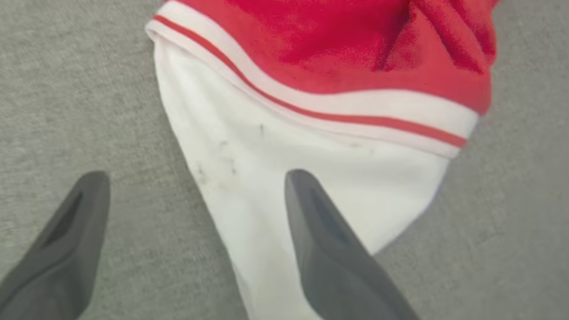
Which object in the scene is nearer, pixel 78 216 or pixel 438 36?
pixel 78 216

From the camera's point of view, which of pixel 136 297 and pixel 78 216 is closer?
pixel 78 216

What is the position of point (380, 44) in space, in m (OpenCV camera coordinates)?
(0.038, -0.047, 0.187)

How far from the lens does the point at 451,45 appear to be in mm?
172

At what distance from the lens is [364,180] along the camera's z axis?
0.164m

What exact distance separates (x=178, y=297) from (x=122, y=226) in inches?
1.26

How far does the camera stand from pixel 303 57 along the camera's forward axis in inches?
7.12

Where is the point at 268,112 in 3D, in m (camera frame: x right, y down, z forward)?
(-0.006, -0.017, 0.164)

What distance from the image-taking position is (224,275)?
159 mm

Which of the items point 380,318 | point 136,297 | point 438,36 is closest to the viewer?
point 380,318

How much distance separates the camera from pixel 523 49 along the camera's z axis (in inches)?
9.17

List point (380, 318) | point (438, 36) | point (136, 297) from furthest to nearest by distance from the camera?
point (438, 36) > point (136, 297) > point (380, 318)

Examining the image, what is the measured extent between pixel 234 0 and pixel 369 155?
79 mm

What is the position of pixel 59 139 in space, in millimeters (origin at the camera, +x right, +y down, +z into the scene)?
(-82, -8, 152)

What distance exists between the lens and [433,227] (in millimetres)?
191

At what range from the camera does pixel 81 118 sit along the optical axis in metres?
0.156

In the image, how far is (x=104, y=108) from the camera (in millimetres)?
160

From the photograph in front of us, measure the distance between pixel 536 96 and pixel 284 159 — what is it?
0.138 m

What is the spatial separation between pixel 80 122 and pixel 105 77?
21 millimetres

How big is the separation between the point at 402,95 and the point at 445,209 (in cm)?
5.9

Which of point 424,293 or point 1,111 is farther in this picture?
point 424,293

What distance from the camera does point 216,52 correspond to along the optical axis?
0.538 feet
